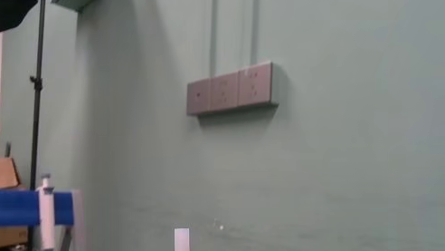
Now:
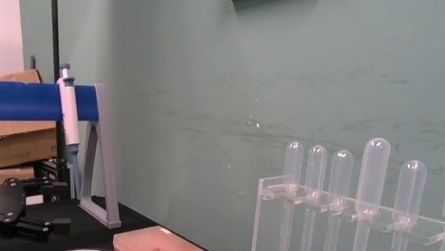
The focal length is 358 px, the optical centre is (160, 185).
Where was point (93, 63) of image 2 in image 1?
[68, 156]
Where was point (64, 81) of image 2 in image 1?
[44, 189]
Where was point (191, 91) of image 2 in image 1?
[160, 191]
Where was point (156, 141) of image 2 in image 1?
[126, 235]
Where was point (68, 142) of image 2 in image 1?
[43, 247]
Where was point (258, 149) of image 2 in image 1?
[222, 249]
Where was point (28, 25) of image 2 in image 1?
[6, 115]
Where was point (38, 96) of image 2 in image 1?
[18, 203]
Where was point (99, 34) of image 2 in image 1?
[76, 131]
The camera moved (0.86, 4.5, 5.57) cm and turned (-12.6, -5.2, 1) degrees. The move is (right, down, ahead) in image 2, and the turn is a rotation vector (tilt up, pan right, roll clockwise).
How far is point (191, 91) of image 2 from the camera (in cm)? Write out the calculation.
Match in image 1: (160, 191)
Lens distortion: small
With the camera's turn undone = (160, 191) rotated by (12.6, 5.2, -1) degrees = (192, 111)
Parallax in y = 111 - 91 = 20 px
Pixels from centre = 111 - 185 = -74 px
Depth = (focal length * move down - pixels from centre * move ahead) / parallax = (358 * 4.5 - (-74) * 5.57) / 20 = (1611 - (-412.18)) / 20 = 2023.18 / 20 = 101.2 cm
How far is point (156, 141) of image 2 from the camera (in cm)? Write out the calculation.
Match in image 1: (126, 235)
Lens distortion: small
With the camera's turn undone = (126, 235) rotated by (12.6, 5.2, -1) degrees = (159, 156)
Parallax in y = 156 - 141 = 15 px
Pixels from centre = 156 - 185 = -29 px
Depth = (focal length * move down - pixels from centre * move ahead) / parallax = (358 * 4.5 - (-29) * 5.57) / 15 = (1611 - (-161.53)) / 15 = 1772.53 / 15 = 118.2 cm
